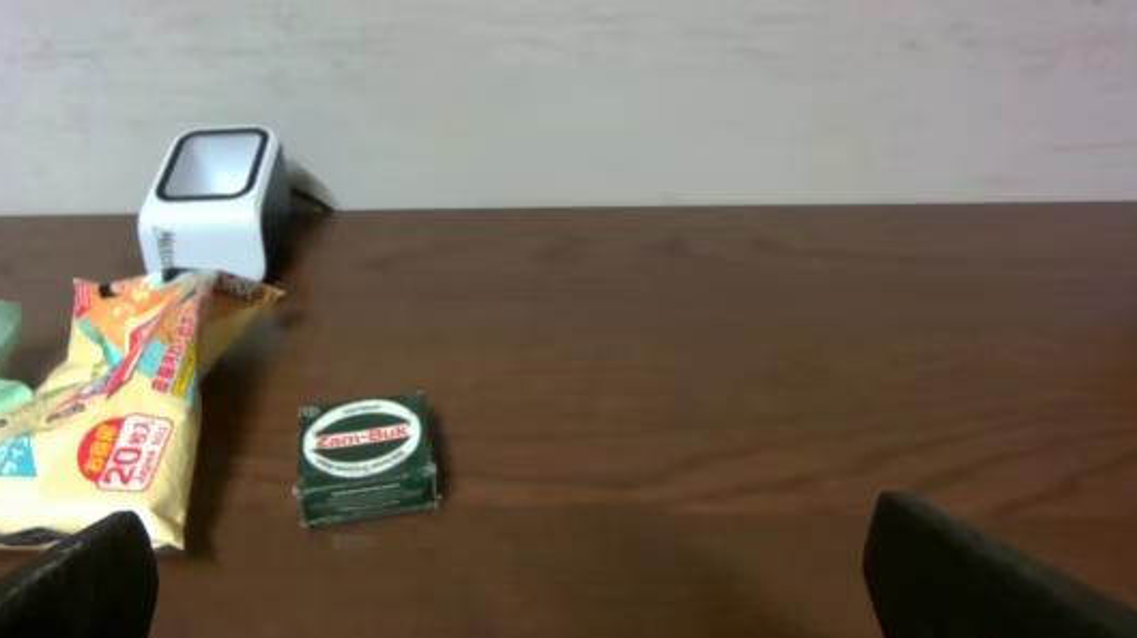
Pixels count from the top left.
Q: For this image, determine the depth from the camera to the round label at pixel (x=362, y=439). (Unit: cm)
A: 32.6 cm.
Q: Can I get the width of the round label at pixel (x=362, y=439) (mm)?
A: 55 mm.
